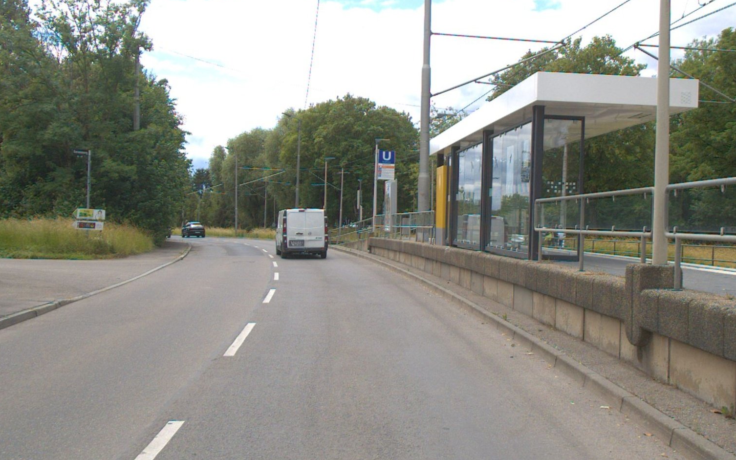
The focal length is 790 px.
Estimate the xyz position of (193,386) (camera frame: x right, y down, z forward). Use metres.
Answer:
(-1.64, 1.41, 7.49)

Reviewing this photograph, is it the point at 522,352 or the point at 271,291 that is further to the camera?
the point at 271,291

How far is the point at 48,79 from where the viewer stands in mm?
36658

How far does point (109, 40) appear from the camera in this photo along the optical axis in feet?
125

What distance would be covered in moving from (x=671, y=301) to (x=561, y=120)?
6.06 metres

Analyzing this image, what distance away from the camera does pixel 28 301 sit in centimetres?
1398

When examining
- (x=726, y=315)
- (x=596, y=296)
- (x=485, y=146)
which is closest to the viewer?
(x=726, y=315)

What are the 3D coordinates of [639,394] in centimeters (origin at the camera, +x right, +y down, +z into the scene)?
(227, 130, 654)

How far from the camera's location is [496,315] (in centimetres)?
1211

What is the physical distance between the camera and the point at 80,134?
36.9 m

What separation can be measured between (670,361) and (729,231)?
1366 millimetres

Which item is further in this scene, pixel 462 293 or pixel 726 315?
pixel 462 293

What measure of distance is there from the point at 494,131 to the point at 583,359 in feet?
26.6

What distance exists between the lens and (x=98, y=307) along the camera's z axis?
47.0 feet

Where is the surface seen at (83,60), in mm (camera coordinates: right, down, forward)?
(-13454, -7645, 37689)

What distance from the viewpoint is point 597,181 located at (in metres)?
49.1

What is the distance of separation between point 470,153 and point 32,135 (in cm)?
2583

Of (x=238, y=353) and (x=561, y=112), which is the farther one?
(x=561, y=112)

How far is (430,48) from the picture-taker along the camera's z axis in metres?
25.1

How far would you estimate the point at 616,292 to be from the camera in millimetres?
7981

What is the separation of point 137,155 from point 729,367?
37.5 m

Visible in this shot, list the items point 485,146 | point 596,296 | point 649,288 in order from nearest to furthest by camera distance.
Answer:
point 649,288 < point 596,296 < point 485,146

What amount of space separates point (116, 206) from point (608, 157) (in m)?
30.0
